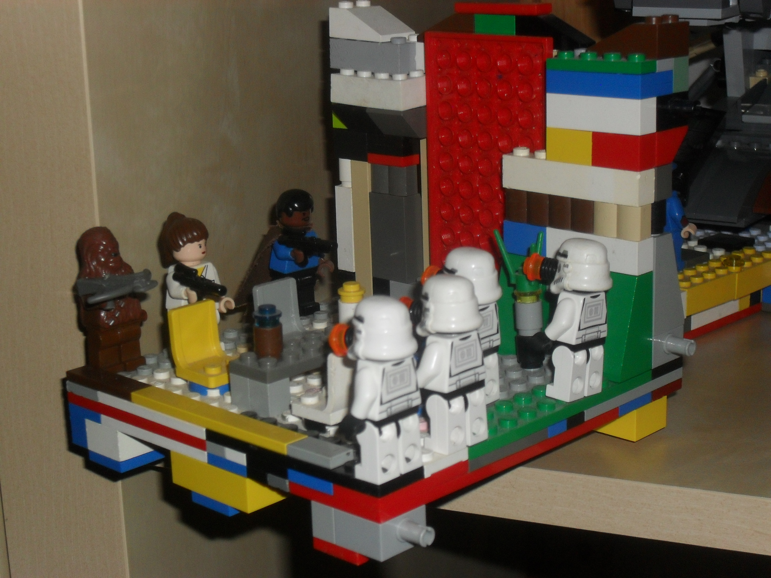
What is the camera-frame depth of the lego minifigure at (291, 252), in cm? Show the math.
Opposite edges: (295, 189), (243, 306)
Physical size across the view ≈ 4.2 cm
Size in pixels = √((295 - 243)² + (306 - 189)²) = 128 px
Focal length ≈ 1470 px
Distance = focal length × physical size / size in pixels = 1470 × 4.2 / 128 = 48.2 cm
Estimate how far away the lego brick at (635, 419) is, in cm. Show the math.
Opposite edges: (596, 431), (667, 396)
Physical size across the view ≈ 2.3 cm
Size in pixels = √((667 - 596)² + (431 - 396)²) = 79 px
Distance = focal length × physical size / size in pixels = 1470 × 2.3 / 79 = 42.8 cm
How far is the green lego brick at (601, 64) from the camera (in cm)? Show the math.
Opposite edges: (546, 60), (656, 64)
Physical size across the view ≈ 3.0 cm
Size in pixels = √((656 - 546)² + (64 - 60)²) = 110 px
Distance = focal length × physical size / size in pixels = 1470 × 3.0 / 110 = 40.1 cm
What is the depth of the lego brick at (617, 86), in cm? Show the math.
Opposite edges: (546, 83), (673, 84)
Physical size across the view ≈ 3.6 cm
Size in pixels = √((673 - 546)² + (84 - 83)²) = 127 px
Distance = focal length × physical size / size in pixels = 1470 × 3.6 / 127 = 41.7 cm
